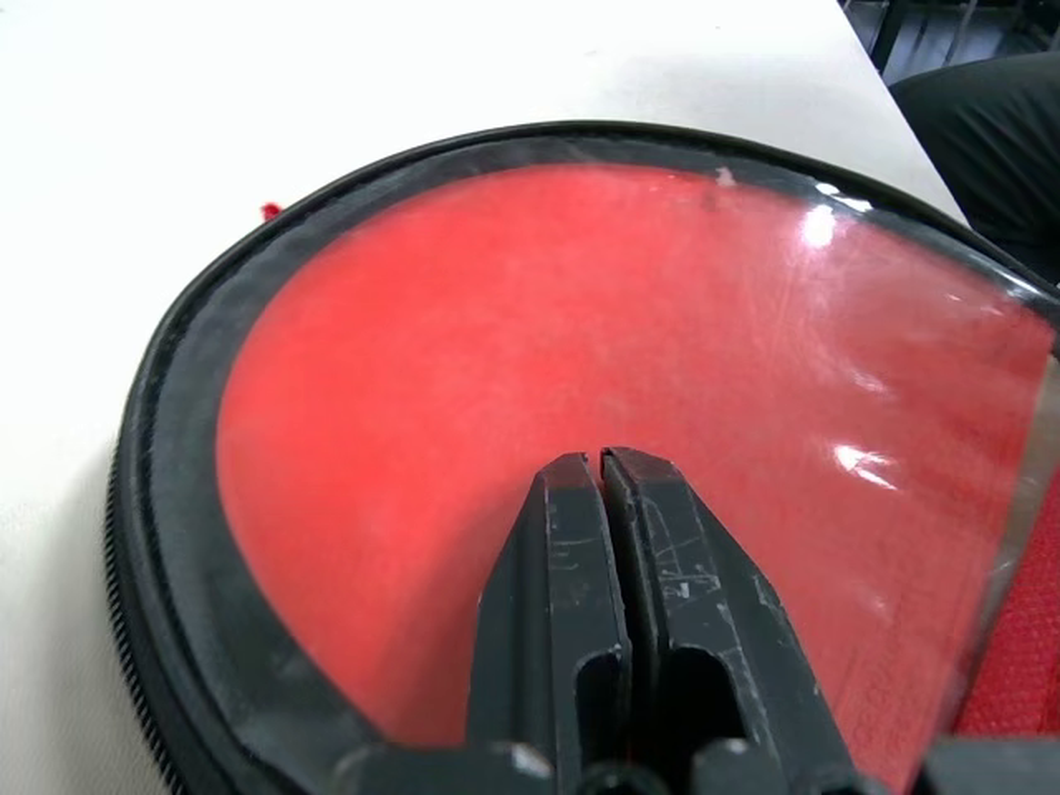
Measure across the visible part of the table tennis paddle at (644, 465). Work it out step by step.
Actual span ≈ 13.7 cm
Opposite edges: (221, 425), (1007, 501)
Apparent span = √((1007 - 221)² + (501 - 425)²) = 790 px
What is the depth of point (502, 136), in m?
0.167
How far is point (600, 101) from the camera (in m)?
0.252
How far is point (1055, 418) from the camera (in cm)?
12.5
